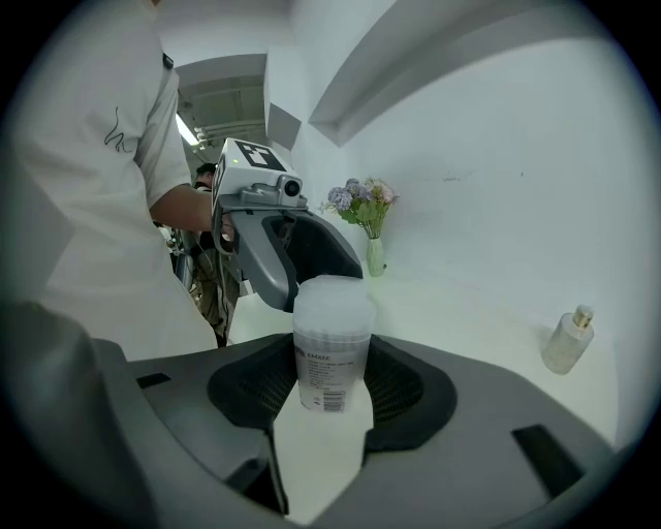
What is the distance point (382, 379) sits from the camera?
0.224ft

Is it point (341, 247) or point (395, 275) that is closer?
point (341, 247)

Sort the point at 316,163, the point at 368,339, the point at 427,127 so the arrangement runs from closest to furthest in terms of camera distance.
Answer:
the point at 368,339
the point at 427,127
the point at 316,163

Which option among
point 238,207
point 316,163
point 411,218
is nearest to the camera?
point 238,207

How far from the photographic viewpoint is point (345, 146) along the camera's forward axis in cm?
70.7

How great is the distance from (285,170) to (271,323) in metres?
0.333

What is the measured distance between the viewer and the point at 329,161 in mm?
764

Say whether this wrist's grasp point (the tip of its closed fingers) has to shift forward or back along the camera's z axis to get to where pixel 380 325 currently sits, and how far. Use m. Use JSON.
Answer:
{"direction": "forward", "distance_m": 0.198}

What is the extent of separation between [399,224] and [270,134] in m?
1.116

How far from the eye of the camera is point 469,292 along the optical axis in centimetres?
31.9

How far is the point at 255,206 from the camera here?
0.435 feet

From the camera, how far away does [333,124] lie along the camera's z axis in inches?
27.60

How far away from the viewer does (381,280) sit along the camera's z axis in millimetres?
481

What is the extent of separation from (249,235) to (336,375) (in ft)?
0.352

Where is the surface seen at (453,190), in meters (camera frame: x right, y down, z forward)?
(0.318, -0.185, 0.327)

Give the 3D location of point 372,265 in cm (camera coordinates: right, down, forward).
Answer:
(13.1, 1.1, 50.0)

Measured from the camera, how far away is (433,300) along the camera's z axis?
13.29 inches

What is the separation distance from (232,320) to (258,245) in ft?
1.283

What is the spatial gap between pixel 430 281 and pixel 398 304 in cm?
14.5

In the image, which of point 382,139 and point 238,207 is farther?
point 382,139

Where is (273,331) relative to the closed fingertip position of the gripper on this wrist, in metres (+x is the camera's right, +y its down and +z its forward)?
(-0.127, 0.106, 0.222)

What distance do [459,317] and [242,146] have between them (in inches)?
17.98

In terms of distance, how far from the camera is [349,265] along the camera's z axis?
137 millimetres

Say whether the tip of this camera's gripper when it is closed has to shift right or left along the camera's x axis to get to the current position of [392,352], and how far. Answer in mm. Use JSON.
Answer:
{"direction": "right", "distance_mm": 37}

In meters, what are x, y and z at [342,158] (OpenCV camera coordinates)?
(0.057, -0.566, 0.768)

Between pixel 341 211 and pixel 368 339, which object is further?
pixel 341 211

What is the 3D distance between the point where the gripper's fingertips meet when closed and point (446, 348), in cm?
24.9
